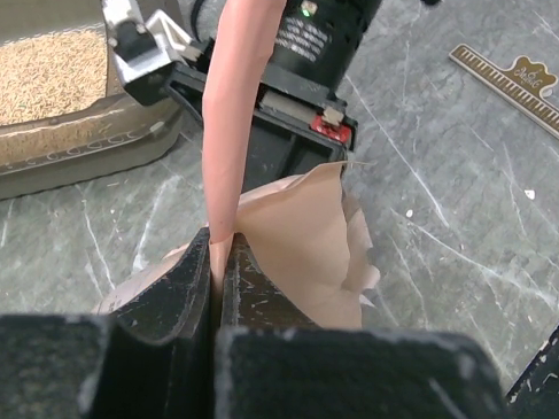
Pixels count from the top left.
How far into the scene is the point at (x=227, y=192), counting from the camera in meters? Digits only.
0.116
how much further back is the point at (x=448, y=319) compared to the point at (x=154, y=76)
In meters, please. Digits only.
0.084
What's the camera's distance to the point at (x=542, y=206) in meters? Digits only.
0.400
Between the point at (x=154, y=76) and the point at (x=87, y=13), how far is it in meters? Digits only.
0.302
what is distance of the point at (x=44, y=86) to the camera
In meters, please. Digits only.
0.454
